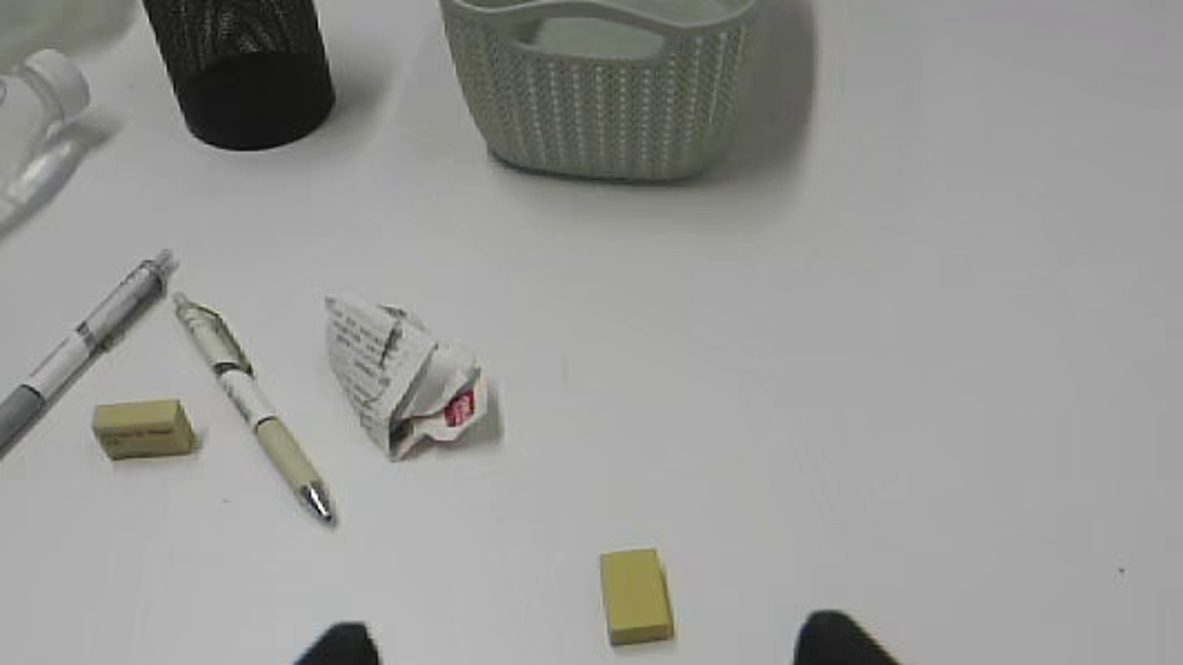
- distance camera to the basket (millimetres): 479
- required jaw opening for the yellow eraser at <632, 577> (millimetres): 21
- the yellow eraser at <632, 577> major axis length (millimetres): 32
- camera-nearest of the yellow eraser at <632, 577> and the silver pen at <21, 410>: yellow eraser
